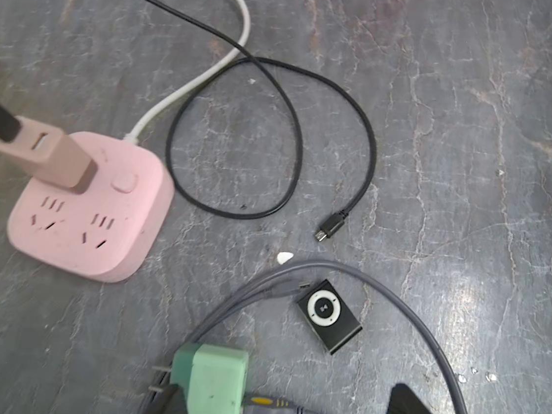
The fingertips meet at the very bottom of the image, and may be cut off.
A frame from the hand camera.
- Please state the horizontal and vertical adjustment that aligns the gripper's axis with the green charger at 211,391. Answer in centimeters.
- Left by 4.3 centimeters, down by 9.2 centimeters.
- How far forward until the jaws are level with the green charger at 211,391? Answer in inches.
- 2.8 inches.
